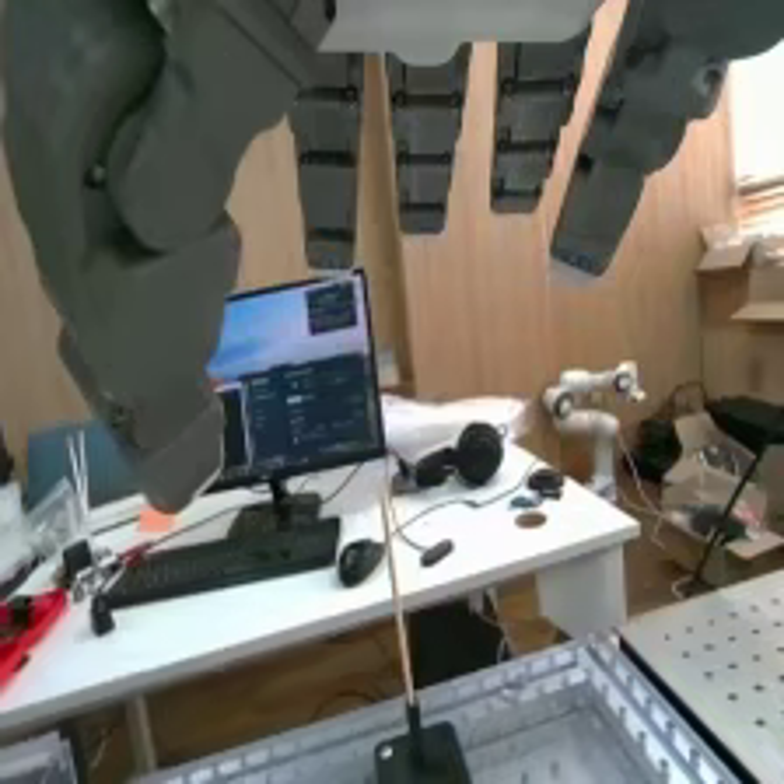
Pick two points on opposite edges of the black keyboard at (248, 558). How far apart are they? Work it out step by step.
Real size ≈ 43.8 cm
Edges: (115, 585), (338, 540)
Size in pixels = √((338 - 115)² + (585 - 540)²) = 227 px
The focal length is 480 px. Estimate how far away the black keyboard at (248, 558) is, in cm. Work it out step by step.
Distance = focal length · real size / size in pixels = 480 · 43.8 / 227 = 92.6 cm
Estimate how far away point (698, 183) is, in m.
2.97
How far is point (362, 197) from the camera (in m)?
2.79
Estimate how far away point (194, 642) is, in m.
0.74
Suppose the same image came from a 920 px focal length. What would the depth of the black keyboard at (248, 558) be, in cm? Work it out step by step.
Distance = focal length · real size / size in pixels = 920 · 43.8 / 227 = 177.5 cm
